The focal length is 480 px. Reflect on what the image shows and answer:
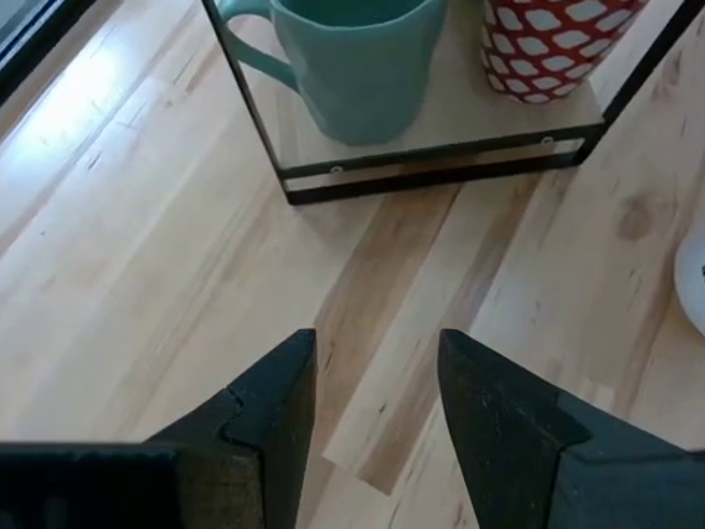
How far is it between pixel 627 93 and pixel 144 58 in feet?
1.16

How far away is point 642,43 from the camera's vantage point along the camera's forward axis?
0.36m

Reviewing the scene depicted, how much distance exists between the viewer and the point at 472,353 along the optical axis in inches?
3.60

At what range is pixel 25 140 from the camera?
367mm

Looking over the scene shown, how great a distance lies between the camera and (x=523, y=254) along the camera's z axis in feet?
1.00

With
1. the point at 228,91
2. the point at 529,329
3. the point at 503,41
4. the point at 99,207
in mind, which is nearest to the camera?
the point at 503,41

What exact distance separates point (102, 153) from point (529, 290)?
323 millimetres

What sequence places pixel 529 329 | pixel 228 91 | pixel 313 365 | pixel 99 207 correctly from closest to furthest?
1. pixel 313 365
2. pixel 529 329
3. pixel 99 207
4. pixel 228 91

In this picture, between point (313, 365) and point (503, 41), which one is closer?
point (313, 365)

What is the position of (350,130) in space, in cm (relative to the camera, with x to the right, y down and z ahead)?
(-0.1, -7.6, 26.9)

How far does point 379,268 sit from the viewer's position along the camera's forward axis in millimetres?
310

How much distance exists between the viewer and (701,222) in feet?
1.00

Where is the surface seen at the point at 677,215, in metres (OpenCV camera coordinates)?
(0.209, -0.032, 0.308)

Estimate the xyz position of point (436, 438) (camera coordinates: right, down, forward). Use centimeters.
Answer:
(4.8, 9.9, 27.1)

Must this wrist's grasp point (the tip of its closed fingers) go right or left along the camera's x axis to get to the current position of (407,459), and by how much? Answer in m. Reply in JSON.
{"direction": "right", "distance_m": 0.024}

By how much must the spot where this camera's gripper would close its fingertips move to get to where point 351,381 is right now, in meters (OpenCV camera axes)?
(-0.008, 0.050, 0.176)

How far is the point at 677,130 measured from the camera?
0.33m

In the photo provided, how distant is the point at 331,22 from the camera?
20.9cm

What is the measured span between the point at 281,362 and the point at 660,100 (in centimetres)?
36.9

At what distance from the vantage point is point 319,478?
0.27 metres

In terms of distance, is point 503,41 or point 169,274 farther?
point 169,274

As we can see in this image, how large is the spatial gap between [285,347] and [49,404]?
276 millimetres

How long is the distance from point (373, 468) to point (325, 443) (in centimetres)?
3.1

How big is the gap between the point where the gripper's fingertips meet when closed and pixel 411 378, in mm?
182

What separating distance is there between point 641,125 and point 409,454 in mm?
273

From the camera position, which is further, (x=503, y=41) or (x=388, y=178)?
(x=388, y=178)

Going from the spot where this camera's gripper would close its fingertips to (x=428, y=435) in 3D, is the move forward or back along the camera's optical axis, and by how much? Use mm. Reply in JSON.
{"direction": "forward", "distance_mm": 162}
